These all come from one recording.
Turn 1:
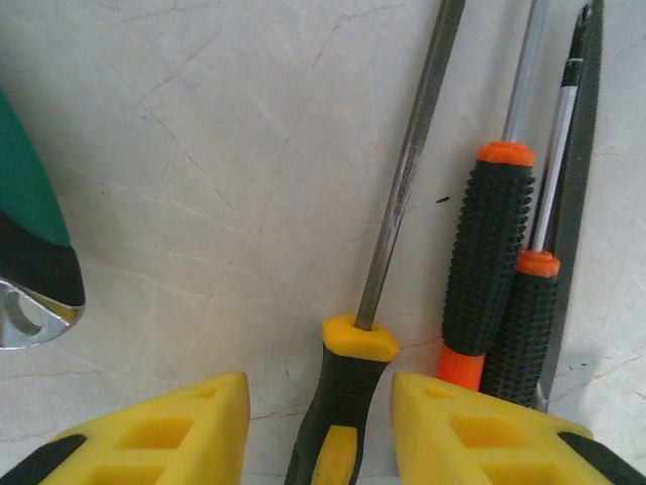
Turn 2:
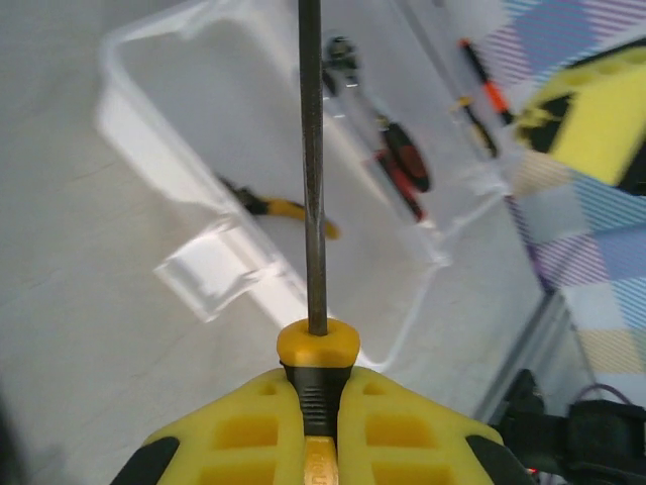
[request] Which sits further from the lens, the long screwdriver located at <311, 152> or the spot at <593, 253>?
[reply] The spot at <593, 253>
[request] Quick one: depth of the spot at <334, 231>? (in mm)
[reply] 358 millimeters
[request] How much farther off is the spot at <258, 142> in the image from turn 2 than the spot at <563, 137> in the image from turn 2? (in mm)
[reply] 169 millimeters
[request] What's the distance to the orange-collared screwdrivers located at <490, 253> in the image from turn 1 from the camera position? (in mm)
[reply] 84 millimeters
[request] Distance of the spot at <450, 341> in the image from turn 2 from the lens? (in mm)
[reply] 458 millimeters
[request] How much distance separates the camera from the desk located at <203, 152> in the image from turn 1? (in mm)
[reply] 81 millimeters
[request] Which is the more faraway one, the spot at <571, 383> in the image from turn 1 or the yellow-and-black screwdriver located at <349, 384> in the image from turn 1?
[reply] The spot at <571, 383> in the image from turn 1
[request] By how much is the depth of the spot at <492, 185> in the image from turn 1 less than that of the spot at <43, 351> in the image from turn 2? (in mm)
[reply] 136 millimeters
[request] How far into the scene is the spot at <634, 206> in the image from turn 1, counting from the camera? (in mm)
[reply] 96 millimeters
